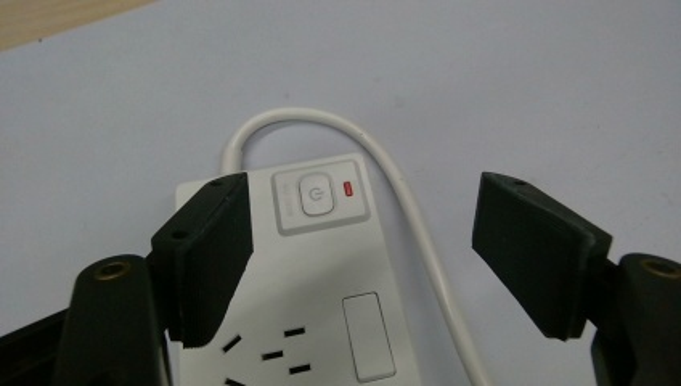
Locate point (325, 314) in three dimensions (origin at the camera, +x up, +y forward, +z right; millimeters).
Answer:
(-46, 132, -5)

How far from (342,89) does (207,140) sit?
0.266 feet

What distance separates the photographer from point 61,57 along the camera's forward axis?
0.698 feet

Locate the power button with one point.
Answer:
[315,195]

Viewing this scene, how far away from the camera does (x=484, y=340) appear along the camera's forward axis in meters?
0.147

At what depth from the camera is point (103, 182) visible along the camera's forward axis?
0.179 meters

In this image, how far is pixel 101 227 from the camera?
170 millimetres

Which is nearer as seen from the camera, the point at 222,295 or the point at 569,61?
the point at 222,295

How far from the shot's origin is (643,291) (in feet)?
0.206

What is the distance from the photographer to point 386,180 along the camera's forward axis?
17.8 centimetres

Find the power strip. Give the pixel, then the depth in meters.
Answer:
[310, 282], 0.136 meters

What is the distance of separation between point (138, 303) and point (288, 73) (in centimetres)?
17.2

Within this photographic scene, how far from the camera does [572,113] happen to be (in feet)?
0.640

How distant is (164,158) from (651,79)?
280 millimetres

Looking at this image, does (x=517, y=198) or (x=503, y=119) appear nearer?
(x=517, y=198)

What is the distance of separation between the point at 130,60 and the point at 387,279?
20.1 centimetres

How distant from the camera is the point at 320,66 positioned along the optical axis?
208mm

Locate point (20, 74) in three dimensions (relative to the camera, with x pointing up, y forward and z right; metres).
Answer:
(0.070, 0.207, -0.191)

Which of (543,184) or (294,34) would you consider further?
(294,34)
